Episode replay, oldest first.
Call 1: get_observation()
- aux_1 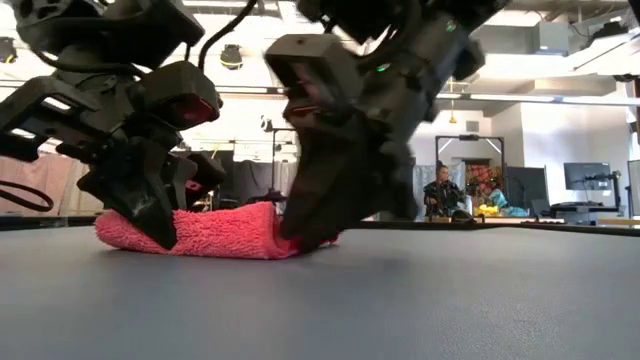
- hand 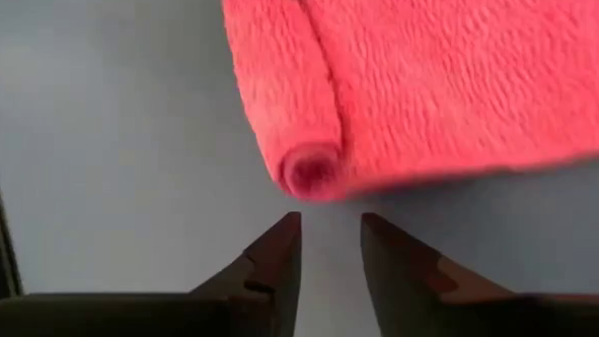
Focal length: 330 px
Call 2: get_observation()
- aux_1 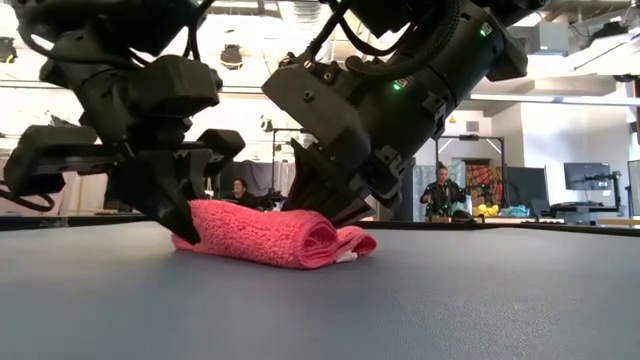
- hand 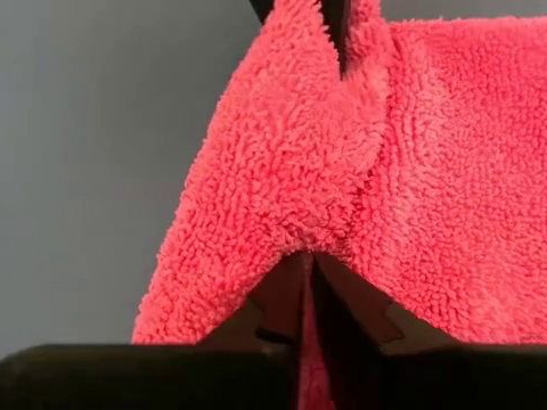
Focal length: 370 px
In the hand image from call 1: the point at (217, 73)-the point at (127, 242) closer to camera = the point at (217, 73)
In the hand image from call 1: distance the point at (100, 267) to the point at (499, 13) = 25.5 cm
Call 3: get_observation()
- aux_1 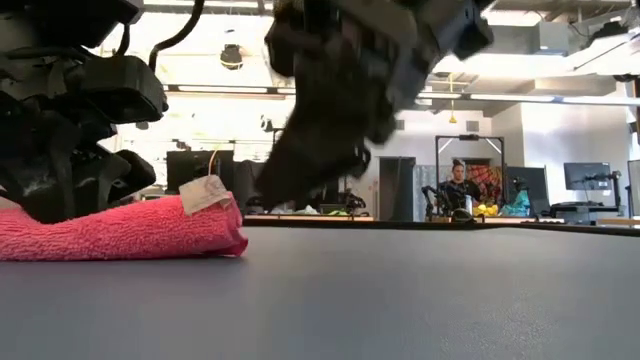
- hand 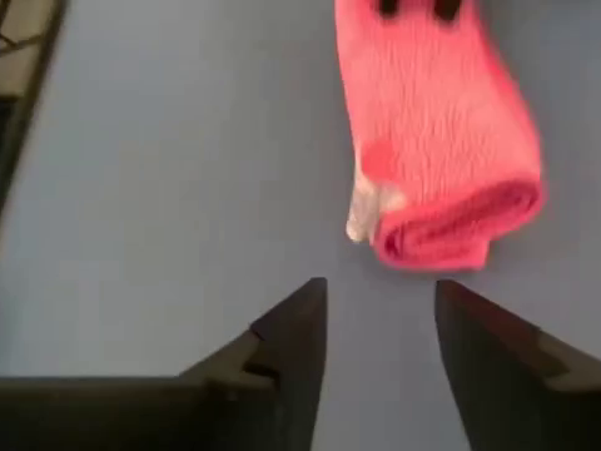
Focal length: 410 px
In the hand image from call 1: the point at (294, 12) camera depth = 12.5 cm
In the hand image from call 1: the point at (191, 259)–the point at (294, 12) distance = 13.3 cm
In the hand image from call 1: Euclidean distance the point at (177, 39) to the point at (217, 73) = 4.0 cm
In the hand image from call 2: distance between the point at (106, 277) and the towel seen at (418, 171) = 11.4 cm
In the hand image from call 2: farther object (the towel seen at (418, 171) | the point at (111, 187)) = the point at (111, 187)
